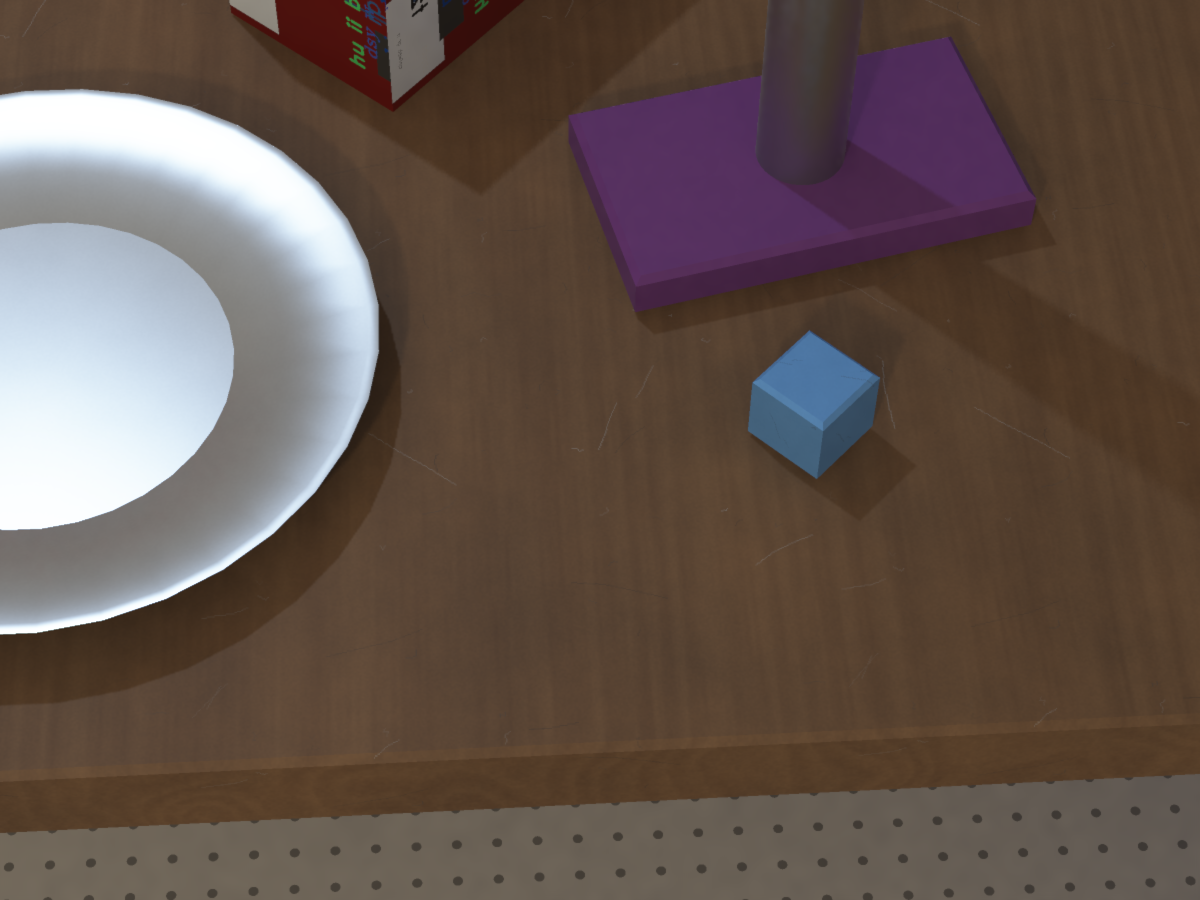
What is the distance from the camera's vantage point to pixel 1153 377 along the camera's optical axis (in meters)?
0.72

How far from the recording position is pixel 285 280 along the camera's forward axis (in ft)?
2.38

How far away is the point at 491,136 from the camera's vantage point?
2.543ft

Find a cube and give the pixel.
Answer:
(813, 404)

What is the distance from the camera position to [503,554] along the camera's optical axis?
68.6 centimetres

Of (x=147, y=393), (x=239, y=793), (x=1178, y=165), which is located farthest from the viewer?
(x=1178, y=165)

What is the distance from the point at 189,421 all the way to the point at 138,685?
0.265 feet

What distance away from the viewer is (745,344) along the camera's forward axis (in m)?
0.73

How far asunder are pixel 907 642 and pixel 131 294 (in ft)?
0.78

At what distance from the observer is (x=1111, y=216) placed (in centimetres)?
75.9

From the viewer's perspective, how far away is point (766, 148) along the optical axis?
0.74 meters

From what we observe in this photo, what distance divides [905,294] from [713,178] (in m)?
0.06

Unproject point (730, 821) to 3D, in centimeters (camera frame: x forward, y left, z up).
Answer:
(134.0, -6.7, -19.0)

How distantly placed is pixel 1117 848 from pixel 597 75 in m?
0.68

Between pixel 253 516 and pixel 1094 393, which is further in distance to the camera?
pixel 1094 393

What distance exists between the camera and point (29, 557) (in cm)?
67.3

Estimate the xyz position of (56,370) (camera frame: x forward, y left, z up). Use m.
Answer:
(0.716, 0.149, 0.022)
